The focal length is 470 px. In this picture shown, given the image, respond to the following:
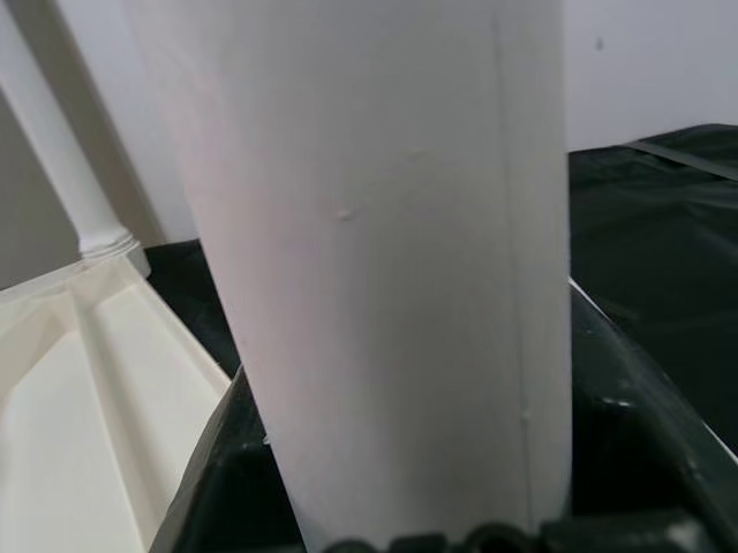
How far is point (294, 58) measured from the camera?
0.147 ft

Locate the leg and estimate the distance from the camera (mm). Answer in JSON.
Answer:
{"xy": [381, 265], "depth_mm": 51}

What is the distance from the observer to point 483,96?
4.7 centimetres

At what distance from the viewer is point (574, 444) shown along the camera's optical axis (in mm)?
62

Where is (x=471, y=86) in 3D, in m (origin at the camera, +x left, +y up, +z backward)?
(-0.010, 0.018, -0.047)

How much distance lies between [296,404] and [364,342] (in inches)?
0.43

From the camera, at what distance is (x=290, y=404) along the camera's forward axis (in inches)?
2.15

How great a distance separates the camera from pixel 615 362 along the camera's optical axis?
62 mm

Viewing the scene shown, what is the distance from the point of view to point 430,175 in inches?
1.90

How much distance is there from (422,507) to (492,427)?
0.043 feet

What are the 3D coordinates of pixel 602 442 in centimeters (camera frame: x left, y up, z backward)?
(-3.0, -2.2, -6.0)

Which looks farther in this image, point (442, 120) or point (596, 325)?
point (596, 325)

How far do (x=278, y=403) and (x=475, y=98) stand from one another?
4.0 centimetres

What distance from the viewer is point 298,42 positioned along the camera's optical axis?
0.044 metres

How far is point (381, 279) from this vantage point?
0.052 m
